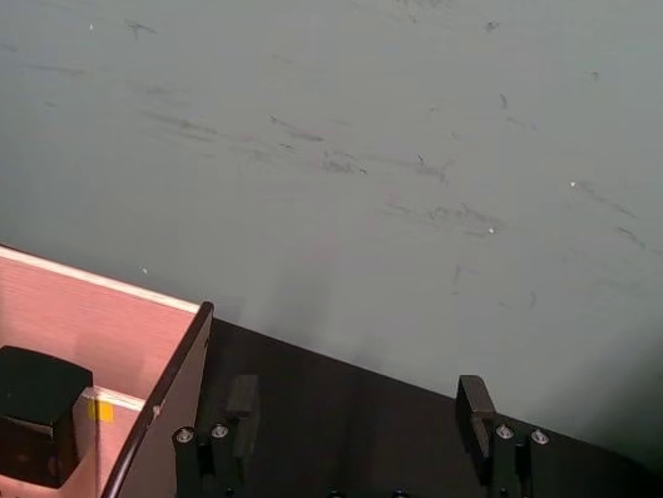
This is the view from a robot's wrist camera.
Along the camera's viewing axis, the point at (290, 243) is 39.9 centimeters out.
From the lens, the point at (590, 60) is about 29.1 centimeters away.
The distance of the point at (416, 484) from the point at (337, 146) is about 24.5 centimeters.
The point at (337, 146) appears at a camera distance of 35.0 centimeters.
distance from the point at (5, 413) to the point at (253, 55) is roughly 25.2 centimeters
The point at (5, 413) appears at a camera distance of 16.8 centimeters.
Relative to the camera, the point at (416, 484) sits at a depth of 34.9 centimeters.
